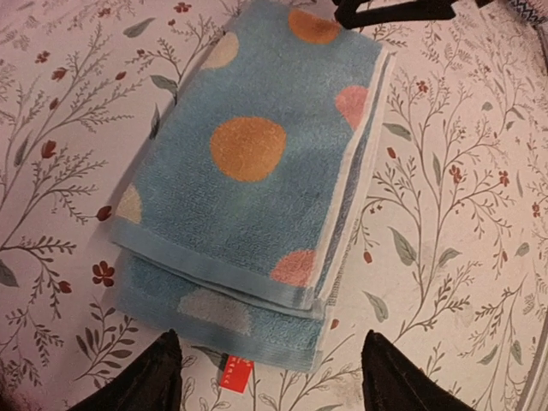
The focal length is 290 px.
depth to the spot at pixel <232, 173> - 16.4 cm
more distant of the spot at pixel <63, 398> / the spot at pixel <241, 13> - the spot at pixel <241, 13>
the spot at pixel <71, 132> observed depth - 17.8 cm
